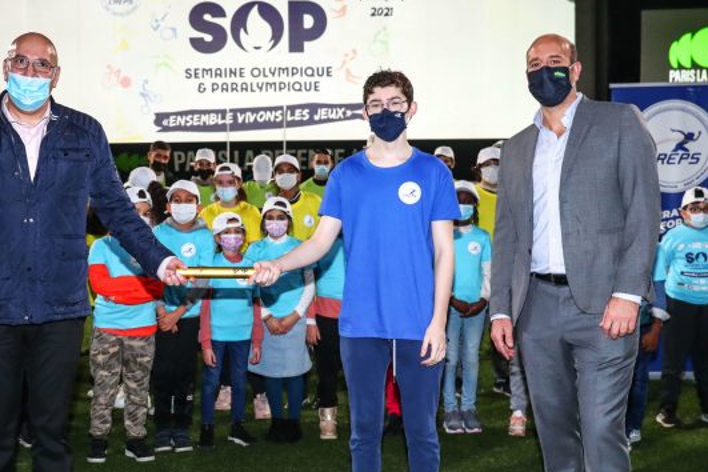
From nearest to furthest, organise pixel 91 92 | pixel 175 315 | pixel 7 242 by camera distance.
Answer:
pixel 7 242 → pixel 175 315 → pixel 91 92

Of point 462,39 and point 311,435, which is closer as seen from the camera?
point 311,435

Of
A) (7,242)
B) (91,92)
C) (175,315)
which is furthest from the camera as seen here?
(91,92)

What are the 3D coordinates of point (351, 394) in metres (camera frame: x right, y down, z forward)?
(-0.01, 0.70, 4.47)

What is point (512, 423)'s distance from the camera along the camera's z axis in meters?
7.38

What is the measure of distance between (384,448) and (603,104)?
11.1 ft

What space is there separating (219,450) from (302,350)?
929 mm

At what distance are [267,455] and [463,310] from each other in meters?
1.76

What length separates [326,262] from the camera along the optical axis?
7252mm

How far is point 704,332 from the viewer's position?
7.84 metres

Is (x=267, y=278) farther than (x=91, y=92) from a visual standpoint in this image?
No

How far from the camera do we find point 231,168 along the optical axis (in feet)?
27.0

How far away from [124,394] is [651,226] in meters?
3.93

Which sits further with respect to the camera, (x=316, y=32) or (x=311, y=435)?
(x=316, y=32)

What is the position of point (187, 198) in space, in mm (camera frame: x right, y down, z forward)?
(-1144, -262, 6889)

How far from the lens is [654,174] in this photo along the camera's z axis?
4.09 metres

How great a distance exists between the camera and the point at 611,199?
4093mm

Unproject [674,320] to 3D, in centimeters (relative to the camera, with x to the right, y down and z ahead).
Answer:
(235, 63, 779)

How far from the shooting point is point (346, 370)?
14.7 ft

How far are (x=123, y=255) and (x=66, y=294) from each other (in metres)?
2.38

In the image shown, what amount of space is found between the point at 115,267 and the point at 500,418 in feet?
10.8

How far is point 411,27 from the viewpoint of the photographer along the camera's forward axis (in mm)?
17743

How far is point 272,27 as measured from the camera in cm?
1721
